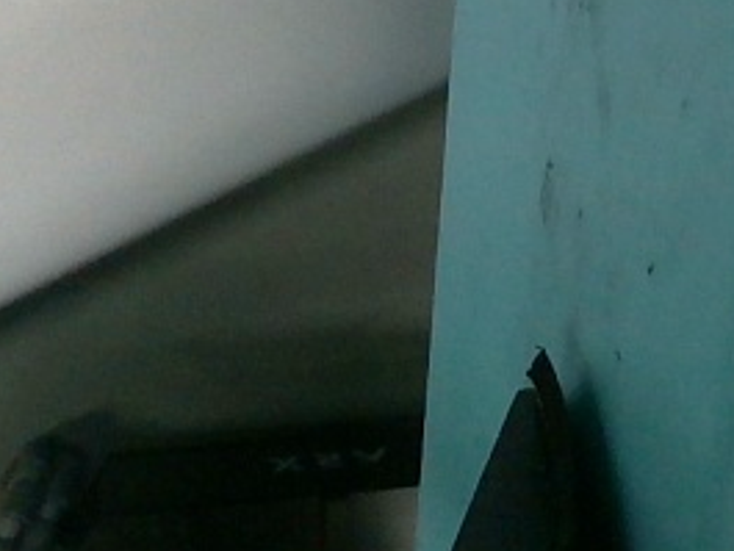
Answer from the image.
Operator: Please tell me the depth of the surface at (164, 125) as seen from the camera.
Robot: 0.269 metres
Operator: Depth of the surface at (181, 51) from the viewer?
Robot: 0.265 metres
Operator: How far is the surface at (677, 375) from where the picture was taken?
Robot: 0.068 metres
